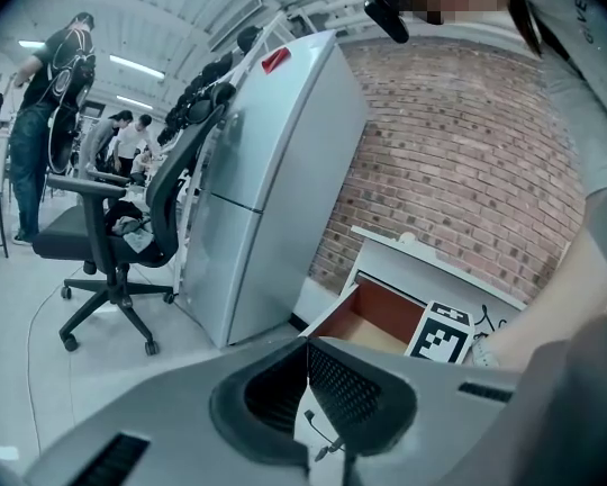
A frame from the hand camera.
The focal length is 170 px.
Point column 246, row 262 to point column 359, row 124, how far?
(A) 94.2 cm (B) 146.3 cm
A

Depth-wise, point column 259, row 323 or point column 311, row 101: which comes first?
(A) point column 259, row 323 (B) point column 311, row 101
B

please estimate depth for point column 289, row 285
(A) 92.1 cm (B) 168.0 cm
A

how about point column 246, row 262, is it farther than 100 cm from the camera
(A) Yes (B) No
B

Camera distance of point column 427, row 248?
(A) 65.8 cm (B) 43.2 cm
A

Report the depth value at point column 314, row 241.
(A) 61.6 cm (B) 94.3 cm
B

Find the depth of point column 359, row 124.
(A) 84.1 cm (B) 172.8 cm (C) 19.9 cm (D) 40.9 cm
A

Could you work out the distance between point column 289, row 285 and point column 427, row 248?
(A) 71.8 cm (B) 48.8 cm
A

